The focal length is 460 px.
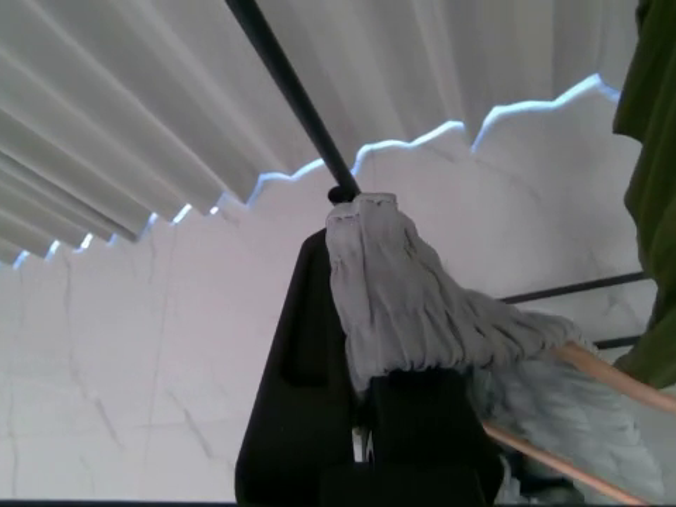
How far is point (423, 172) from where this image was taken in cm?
144.2

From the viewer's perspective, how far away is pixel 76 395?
153.8 cm

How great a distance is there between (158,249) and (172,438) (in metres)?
0.709

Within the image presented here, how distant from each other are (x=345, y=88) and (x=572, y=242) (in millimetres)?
732

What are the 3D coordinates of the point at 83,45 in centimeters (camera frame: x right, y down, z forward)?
(-60.4, -49.6, 103.4)

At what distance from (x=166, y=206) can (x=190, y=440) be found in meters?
0.833

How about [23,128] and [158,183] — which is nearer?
[23,128]

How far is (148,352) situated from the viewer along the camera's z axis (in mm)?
1516

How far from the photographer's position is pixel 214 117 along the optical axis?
4.459ft

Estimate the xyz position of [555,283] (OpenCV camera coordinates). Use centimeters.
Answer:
(53.2, 7.5, 116.8)

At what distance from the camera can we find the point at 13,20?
96.0 cm

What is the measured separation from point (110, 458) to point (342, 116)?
129.8 centimetres

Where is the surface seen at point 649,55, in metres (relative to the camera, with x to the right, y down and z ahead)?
(0.329, -0.210, 0.509)

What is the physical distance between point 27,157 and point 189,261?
610 millimetres

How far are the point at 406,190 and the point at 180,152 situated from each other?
719mm

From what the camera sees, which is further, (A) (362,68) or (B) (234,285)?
(B) (234,285)

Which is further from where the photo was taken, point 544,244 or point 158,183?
point 158,183

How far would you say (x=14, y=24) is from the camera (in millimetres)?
969

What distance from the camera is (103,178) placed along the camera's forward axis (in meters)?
1.489

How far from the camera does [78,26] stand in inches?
39.53

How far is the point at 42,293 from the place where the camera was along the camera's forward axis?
185.0 centimetres
